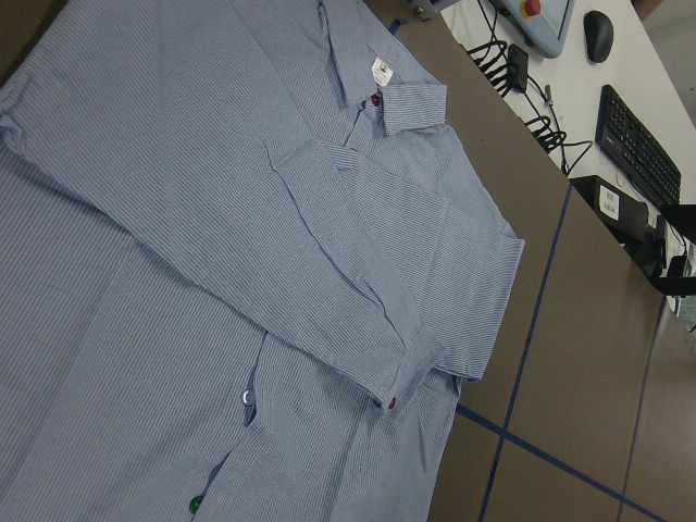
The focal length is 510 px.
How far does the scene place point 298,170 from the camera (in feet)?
1.53

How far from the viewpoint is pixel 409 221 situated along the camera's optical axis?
559mm

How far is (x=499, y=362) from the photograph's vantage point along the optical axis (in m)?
0.67

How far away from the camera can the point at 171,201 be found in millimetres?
390

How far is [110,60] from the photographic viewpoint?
0.37 m

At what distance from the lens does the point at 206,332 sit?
409mm

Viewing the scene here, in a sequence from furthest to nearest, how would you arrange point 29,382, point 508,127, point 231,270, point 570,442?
point 570,442, point 508,127, point 231,270, point 29,382

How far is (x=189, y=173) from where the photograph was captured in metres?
0.40

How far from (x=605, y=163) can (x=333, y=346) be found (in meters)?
0.90

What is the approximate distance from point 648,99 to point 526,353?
37.27 inches

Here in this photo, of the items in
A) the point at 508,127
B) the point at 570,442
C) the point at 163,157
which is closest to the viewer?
the point at 163,157

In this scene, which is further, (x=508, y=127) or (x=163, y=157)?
(x=508, y=127)

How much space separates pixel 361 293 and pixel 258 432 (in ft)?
0.54

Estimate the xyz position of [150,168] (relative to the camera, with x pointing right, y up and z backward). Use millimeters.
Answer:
(-150, 73, -383)

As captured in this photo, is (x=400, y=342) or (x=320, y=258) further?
(x=400, y=342)

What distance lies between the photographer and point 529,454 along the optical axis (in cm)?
70.7

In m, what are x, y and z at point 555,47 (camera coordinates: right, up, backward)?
(0.376, 0.395, -0.920)

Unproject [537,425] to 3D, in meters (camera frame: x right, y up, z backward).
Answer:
(0.271, -0.231, -0.723)

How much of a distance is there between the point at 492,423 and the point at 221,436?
384mm

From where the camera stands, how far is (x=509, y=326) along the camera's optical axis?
68.4 centimetres

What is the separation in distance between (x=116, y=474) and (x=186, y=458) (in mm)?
52

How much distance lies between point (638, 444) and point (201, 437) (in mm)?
878

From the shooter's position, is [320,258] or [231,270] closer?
[231,270]
